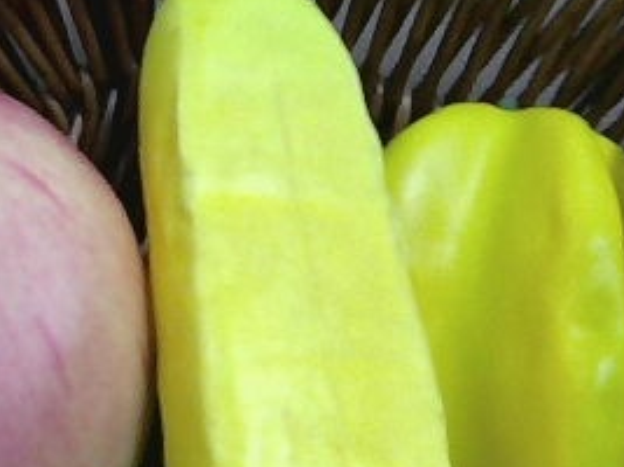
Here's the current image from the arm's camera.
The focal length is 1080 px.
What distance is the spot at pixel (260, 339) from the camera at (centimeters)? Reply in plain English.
Roughly 13.5 centimeters from the viewpoint.
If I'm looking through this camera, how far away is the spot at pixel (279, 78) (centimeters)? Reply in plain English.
It's about 15.4 centimeters away.
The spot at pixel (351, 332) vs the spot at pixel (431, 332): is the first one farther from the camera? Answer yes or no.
no
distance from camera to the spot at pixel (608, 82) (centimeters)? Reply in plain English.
21.1 centimeters, roughly.
